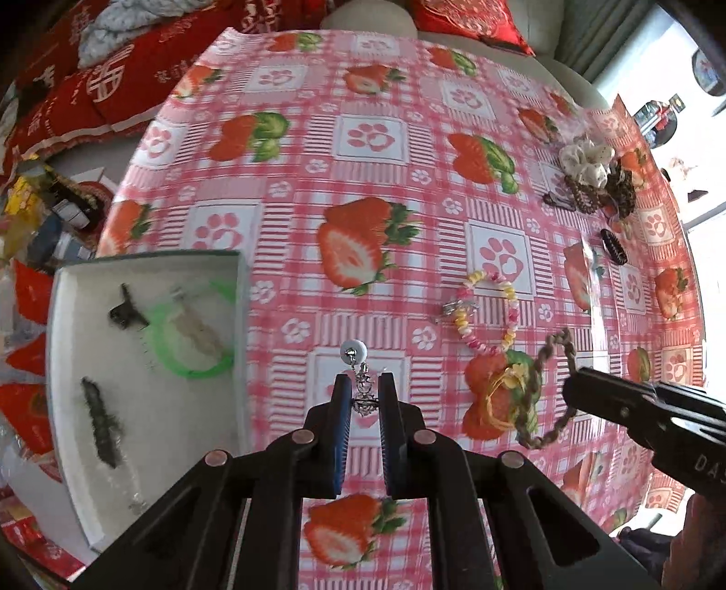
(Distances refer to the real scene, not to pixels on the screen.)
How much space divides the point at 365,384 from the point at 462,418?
0.121 m

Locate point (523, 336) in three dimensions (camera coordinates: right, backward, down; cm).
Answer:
(14.6, -22.5, 3.6)

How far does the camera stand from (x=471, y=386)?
0.210 meters

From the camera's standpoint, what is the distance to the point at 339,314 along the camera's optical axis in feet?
0.700

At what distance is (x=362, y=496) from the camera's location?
0.180 metres

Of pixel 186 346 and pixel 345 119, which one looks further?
pixel 345 119

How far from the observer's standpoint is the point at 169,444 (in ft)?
0.533

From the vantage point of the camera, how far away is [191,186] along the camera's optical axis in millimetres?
229

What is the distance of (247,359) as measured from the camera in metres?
0.197

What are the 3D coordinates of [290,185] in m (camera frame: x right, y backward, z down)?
(-0.065, -0.237, -0.099)

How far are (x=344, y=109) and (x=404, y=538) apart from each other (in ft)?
1.413

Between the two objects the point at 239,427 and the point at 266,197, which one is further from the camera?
the point at 266,197

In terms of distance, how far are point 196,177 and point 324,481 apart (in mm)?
287

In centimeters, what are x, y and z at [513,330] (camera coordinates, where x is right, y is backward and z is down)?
(13.1, -21.9, 3.0)

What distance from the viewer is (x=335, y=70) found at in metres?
0.292

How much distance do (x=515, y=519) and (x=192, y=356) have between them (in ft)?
0.718

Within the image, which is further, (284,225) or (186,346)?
(284,225)

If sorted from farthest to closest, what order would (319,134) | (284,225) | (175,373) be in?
(319,134) > (284,225) > (175,373)

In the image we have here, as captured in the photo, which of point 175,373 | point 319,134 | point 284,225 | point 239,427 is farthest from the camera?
point 319,134

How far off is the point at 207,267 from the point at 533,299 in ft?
0.934

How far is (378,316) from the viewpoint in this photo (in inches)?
8.48

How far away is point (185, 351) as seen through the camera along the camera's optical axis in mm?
184

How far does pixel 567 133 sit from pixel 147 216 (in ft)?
1.967
